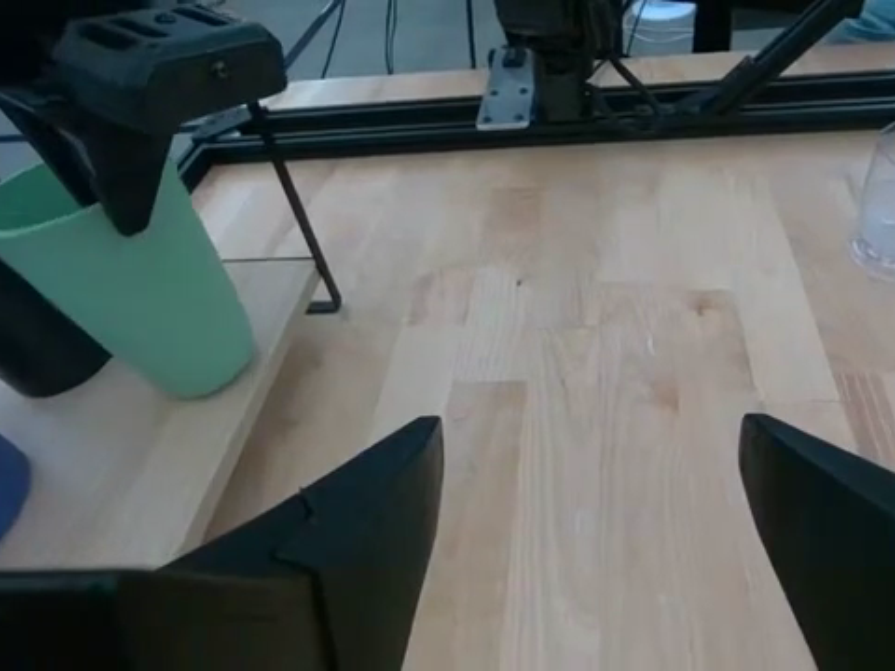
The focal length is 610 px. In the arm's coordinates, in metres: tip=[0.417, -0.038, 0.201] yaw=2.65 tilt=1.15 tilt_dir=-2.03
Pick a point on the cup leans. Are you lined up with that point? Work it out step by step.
Cup leans: pixel (135, 280)
Spot straight below the gripper: below the image
Gap right in the image: about -0.205 m
Gap up in the image: about 0.154 m
Image right, in the arm's axes = (cos(yaw), sin(yaw)) = (cos(2.65), sin(2.65)) = (-0.882, 0.472)
Image up, in the arm's axes = (-sin(yaw), cos(yaw)) = (-0.472, -0.882)
Move = gap right * image right + gap up * image up = -0.205 * (-0.882, 0.472) + 0.154 * (-0.472, -0.882) = (0.108, -0.233) m
New position = tip + move = (0.417, -0.038) + (0.108, -0.233) = (0.525, -0.271) m
Length of the move = sqrt(0.108^2 + (-0.233)^2) = 0.257 m
Lined up (within 0.02 m)? 0.257 >= 0.02, so no
